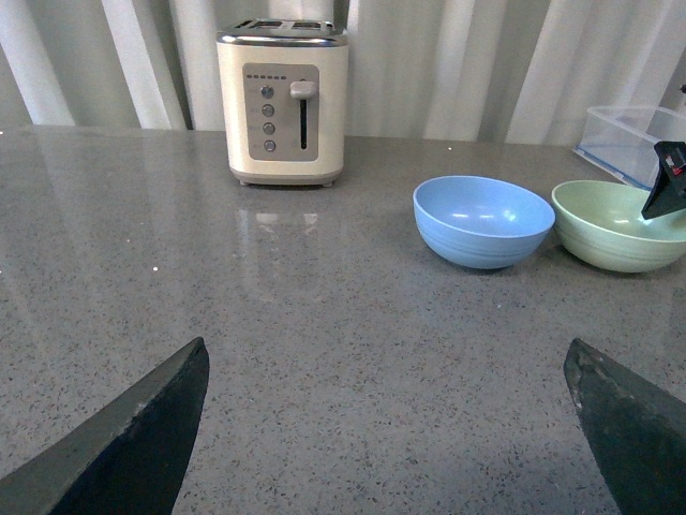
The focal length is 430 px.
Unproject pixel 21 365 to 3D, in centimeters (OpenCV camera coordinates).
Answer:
(-22.1, 7.0, 29.2)

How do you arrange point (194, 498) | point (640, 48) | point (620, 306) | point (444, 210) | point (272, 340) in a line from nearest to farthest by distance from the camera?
point (194, 498) → point (272, 340) → point (620, 306) → point (444, 210) → point (640, 48)

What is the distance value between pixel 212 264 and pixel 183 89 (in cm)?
51.7

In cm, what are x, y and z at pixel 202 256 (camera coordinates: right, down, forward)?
(-13.7, -0.7, 41.7)

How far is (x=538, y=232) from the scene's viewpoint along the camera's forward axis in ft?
1.199

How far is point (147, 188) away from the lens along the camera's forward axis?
21.86 inches

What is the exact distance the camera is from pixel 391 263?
41.9 centimetres

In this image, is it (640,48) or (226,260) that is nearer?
(226,260)

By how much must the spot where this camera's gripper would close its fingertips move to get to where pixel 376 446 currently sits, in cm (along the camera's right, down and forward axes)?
(1.1, 8.6, 14.9)

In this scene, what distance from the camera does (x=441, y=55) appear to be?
70.2 centimetres

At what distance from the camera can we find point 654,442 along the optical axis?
7.5 cm

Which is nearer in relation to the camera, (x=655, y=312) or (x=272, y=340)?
(x=272, y=340)

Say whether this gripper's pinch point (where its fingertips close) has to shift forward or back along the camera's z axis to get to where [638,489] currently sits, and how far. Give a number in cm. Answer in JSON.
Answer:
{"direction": "back", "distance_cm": 2.2}

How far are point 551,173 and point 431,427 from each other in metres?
0.536

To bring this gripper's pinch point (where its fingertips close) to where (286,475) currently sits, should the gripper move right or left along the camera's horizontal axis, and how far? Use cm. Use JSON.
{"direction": "left", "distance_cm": 4.0}

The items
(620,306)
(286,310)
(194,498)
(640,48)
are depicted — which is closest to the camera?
(194,498)

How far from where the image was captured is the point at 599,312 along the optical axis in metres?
0.368

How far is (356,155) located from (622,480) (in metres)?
0.647

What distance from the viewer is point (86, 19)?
2.284 feet

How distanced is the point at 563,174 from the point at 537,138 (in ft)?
0.525

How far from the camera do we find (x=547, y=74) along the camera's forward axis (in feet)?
2.353

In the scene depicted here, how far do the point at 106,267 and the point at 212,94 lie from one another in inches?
17.78

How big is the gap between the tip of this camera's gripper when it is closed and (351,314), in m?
0.250

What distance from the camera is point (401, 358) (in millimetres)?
312

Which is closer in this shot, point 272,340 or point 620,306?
point 272,340

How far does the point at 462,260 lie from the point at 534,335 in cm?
8.8

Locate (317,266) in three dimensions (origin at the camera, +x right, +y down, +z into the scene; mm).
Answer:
(-24, 3, 409)
